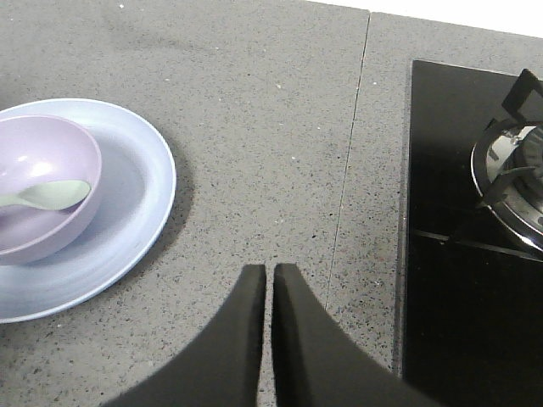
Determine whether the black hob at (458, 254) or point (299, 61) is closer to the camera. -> black hob at (458, 254)
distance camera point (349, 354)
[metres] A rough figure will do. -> 0.07
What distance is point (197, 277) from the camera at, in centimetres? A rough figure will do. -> 34
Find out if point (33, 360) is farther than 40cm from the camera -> nope
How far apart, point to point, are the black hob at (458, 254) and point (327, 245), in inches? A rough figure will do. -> 4
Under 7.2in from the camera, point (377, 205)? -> nope
